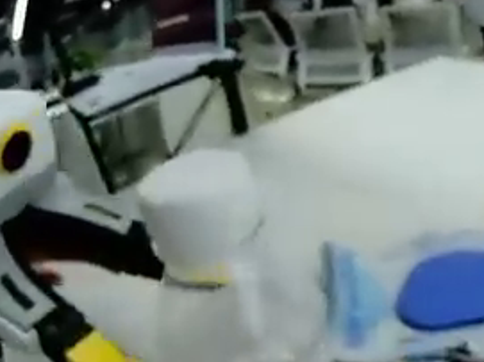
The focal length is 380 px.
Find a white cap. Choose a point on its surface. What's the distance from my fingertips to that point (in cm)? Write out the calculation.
Where the fingertips would meet: pixel (295, 358), depth ≈ 12.8 cm
White cap: pixel (200, 207), depth ≈ 8.8 cm
Ahead = object depth - fingertip depth = 8.8 - 12.8 = -4.0 cm
Right of the fingertips ≈ -2.6 cm
Down from the fingertips ≈ -5.5 cm
Distance = sqrt(ahead^2 + right^2 + down^2) = sqrt((-4.0)^2 + (-2.6)^2 + (-5.5)^2) = 7.3 cm
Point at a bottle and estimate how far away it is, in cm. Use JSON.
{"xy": [240, 359], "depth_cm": 10.2}
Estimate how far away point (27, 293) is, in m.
0.154
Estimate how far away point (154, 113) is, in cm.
184.2
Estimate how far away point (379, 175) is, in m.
0.445
